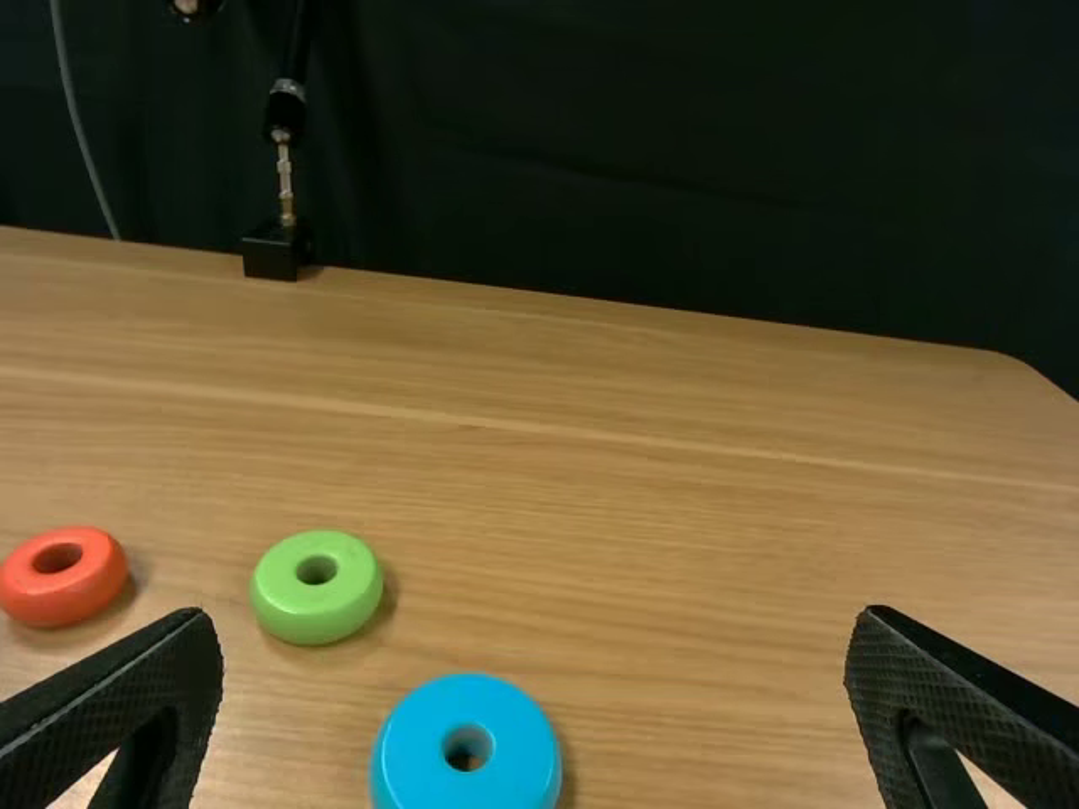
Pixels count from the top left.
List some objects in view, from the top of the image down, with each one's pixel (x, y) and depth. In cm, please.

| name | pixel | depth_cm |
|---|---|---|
| red ring | [59, 577] | 25.3 |
| green ring | [311, 587] | 26.4 |
| blue ring | [410, 769] | 20.5 |

